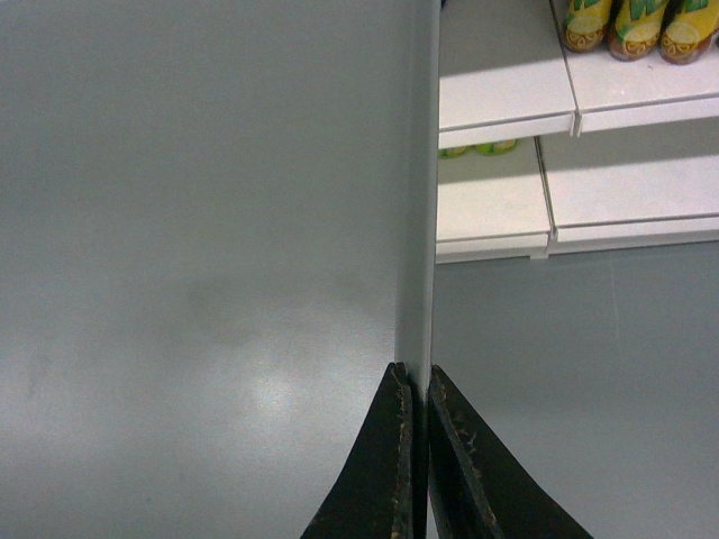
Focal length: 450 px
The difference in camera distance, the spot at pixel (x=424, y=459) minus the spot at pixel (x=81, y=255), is -4.3 cm.
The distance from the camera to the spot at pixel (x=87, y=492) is 11.6 cm.
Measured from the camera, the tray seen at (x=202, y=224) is 12.3 cm away.
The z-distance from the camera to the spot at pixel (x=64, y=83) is 14.9 cm.
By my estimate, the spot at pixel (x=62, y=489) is 11.8 cm from the camera.
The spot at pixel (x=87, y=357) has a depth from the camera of 12.1 cm.
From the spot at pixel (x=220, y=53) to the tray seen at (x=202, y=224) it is 5.6 cm.
